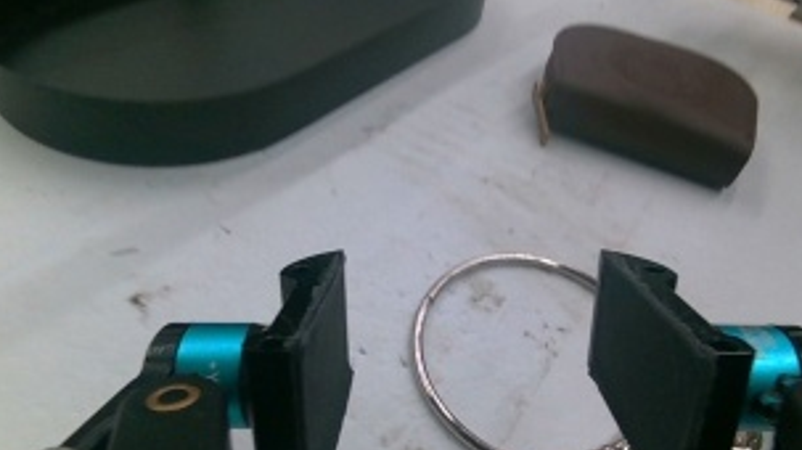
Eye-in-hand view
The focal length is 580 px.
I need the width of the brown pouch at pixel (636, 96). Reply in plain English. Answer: About 10.1 cm.
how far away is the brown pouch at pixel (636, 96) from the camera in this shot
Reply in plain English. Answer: That's 26.6 cm.
